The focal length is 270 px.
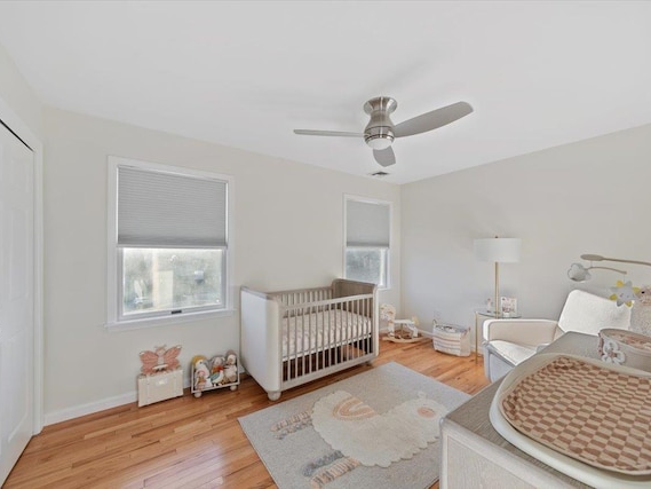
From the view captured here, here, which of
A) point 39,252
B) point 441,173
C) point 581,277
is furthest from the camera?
point 441,173

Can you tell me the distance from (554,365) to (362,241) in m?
3.07

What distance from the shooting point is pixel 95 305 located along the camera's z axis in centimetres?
216

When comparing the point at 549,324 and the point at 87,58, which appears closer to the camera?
the point at 87,58

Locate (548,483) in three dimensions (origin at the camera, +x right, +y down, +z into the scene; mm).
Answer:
(395, 424, 492)

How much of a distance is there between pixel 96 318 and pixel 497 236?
4005mm

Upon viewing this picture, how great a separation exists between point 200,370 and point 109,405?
0.71m

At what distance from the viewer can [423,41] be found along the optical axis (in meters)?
1.39

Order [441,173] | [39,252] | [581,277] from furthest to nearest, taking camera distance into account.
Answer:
[441,173], [39,252], [581,277]

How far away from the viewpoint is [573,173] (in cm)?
268

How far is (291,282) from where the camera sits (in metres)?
3.18

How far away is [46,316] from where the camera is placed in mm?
1981

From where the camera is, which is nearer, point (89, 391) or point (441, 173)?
point (89, 391)

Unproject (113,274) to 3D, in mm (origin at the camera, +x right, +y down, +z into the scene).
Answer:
(-1718, 242, 2209)

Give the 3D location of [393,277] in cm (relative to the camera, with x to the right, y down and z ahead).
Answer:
(103, 51, 423)

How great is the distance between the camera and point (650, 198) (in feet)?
7.59

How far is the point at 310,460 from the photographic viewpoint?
1.69m

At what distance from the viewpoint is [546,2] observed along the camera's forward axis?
46.9 inches

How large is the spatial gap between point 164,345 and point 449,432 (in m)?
2.51

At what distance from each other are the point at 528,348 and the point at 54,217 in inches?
153

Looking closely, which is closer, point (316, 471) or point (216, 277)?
point (316, 471)

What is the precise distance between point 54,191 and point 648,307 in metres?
3.53

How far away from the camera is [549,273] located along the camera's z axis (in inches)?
112
